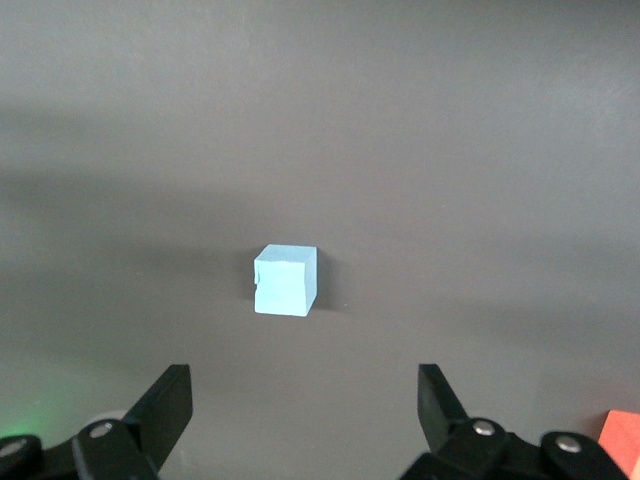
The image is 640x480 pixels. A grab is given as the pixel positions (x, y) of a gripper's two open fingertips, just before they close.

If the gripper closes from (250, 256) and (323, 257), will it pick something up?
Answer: Yes

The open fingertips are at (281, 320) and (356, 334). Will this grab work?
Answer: No

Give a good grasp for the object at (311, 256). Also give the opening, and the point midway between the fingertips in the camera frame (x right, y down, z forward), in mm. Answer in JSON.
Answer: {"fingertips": [[250, 274], [325, 280]], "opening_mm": 87, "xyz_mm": [-40, 41, 441]}

